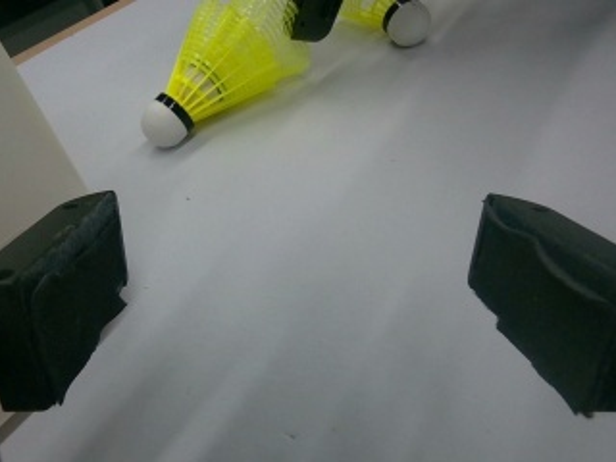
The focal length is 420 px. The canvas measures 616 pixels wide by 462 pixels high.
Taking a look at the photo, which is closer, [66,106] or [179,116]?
[179,116]

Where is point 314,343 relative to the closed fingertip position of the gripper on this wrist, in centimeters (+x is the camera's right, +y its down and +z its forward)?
(0.2, 3.2, 3.1)

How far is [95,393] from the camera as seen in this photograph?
0.14m

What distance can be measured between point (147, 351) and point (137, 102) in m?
0.20

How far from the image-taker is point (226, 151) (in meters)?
0.23

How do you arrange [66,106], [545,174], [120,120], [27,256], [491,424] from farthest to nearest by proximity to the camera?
[66,106] → [120,120] → [545,174] → [491,424] → [27,256]

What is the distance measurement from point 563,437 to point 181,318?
0.408 ft

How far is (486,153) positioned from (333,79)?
0.368 ft

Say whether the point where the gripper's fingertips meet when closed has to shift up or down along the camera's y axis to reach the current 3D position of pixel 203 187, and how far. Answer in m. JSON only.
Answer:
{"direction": "up", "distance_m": 0.029}

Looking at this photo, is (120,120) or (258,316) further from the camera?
(120,120)

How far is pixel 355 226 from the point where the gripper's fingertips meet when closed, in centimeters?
7.1

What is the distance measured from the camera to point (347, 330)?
0.481 feet

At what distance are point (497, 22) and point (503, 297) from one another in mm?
278

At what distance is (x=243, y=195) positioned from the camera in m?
0.20

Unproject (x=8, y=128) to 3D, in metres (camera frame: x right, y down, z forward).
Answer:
(-0.084, -0.029, 0.109)

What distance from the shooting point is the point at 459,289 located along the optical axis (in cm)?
15.4

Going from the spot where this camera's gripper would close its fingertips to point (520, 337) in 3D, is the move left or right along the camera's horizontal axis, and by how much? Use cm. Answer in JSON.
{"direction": "right", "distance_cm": 4.2}

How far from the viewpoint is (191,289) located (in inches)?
6.51

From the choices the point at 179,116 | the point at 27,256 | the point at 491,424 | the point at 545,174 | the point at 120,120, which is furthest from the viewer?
the point at 120,120

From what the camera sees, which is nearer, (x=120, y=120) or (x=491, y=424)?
(x=491, y=424)

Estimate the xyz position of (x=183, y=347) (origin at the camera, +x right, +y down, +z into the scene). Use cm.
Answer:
(-4.5, 4.2, 14.7)

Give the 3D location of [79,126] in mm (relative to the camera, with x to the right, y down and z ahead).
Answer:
(-157, -72, 271)

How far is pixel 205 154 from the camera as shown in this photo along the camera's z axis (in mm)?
230

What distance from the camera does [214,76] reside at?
0.23 meters

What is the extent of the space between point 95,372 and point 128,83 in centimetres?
24.0

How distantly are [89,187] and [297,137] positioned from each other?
0.391 feet

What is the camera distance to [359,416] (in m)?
0.13
